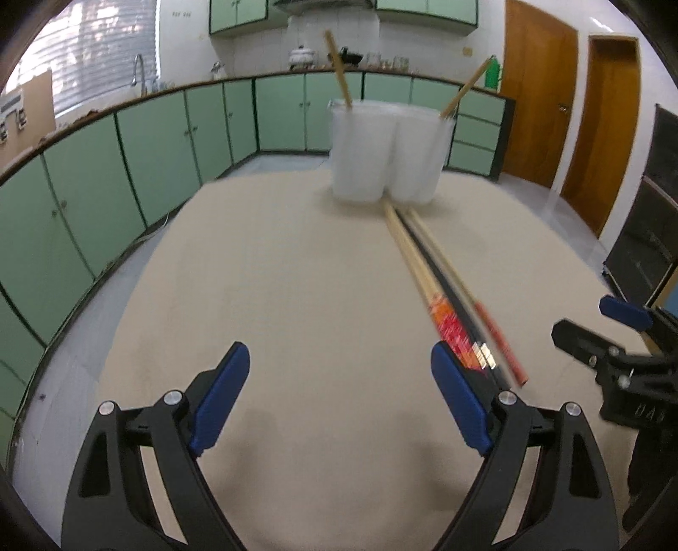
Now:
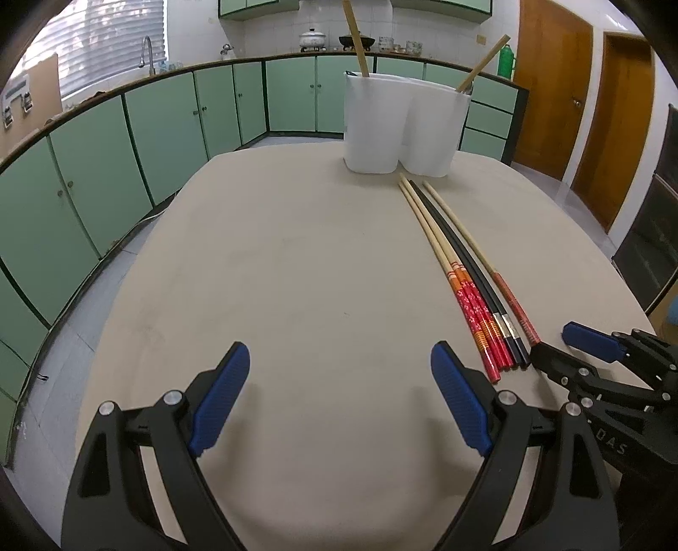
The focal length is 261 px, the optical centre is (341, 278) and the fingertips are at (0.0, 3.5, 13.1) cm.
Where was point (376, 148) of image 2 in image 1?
[361, 179]
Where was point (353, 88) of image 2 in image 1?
[338, 121]
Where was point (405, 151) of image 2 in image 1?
[390, 180]
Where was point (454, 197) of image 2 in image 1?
[438, 223]
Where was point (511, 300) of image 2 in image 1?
[493, 328]
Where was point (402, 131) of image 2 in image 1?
[386, 161]
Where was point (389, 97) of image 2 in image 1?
[372, 129]
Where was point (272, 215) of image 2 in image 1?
[264, 250]
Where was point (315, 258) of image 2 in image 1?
[305, 293]
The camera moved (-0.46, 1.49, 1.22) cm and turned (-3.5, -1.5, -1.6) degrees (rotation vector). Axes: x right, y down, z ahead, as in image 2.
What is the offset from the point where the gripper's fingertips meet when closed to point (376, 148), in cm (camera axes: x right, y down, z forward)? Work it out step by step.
In image 1: (361, 179)
Lens distortion: too large to triangulate
Depth ~ 27.4 cm
Right of the camera ~ 4.0 cm
Down from the camera ~ -15.0 cm
Offset = (right, down, depth) - fingertips = (4.0, -15.0, 27.4) - (0.0, 3.5, 13.1) = (4.0, -18.5, 14.3) cm
Would the fingertips close on that exact spot? no
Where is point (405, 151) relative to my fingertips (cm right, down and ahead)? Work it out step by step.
In image 1: (390, 180)
Lens distortion: too large to triangulate
Depth ~ 29.4 cm
Right of the camera ~ 8.1 cm
Down from the camera ~ -15.9 cm
Offset = (right, down, depth) - fingertips = (8.1, -15.9, 29.4) - (0.0, 3.5, 13.1) = (8.1, -19.4, 16.3) cm
Would the fingertips close on that exact spot? no
